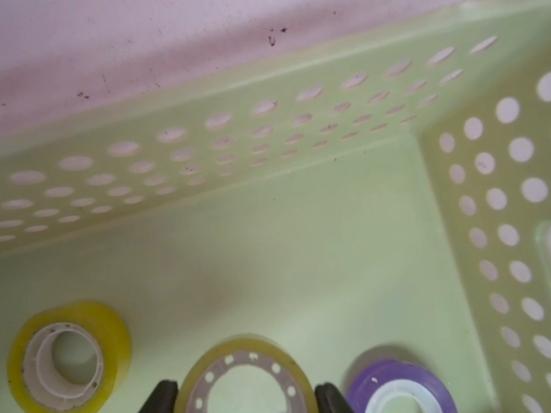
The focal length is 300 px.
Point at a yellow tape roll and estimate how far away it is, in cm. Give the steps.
Location: (56, 401)
Edge pixels: (24, 324), (110, 394)
Size in the image = √((110 − 24)² + (394 − 324)²) = 111 px
Actual size ≈ 4.8 cm
Depth = focal length × actual size ÷ size in the image = 300 × 4.8 ÷ 111 = 13.0 cm
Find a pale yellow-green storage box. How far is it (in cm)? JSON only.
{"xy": [325, 198], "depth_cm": 16.1}
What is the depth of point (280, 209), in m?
0.160
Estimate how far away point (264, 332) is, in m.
0.156
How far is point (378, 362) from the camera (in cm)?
15.5
